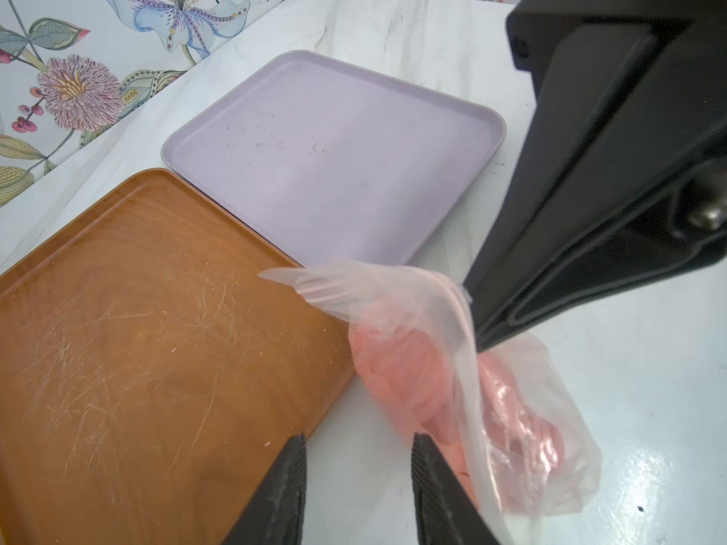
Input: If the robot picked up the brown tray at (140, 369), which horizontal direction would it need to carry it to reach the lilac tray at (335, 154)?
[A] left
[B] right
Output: [B] right
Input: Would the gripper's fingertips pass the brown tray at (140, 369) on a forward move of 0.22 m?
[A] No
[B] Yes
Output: [B] Yes
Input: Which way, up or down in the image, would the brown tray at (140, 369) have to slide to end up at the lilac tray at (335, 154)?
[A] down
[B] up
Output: [B] up
